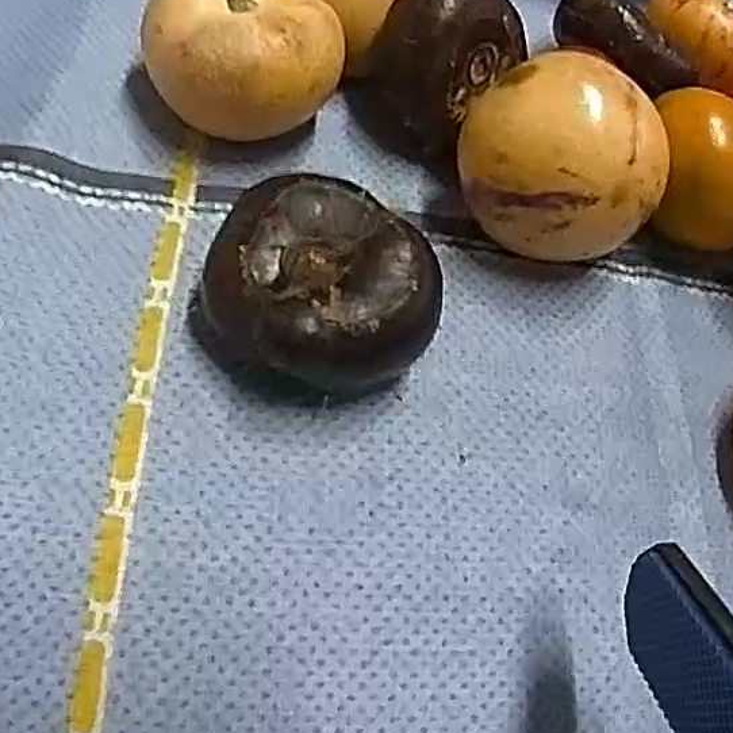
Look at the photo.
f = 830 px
(1) Seen from the camera, does reaching the round tan fruit @ [564, 145] from its right put the hand between the dark purple fruit @ [317, 286] and the round tan fruit @ [564, 145]?
Solution: No
(2) Packing a shelf left to right in the order shown in the photo, does the dark purple fruit @ [317, 286] go in after or before the round tan fruit @ [564, 145]?
Solution: Before
(3) If a banner gradually covered the image from the top down, which of the dark purple fruit @ [317, 286] or the round tan fruit @ [564, 145] would be hidden first?
Solution: The round tan fruit
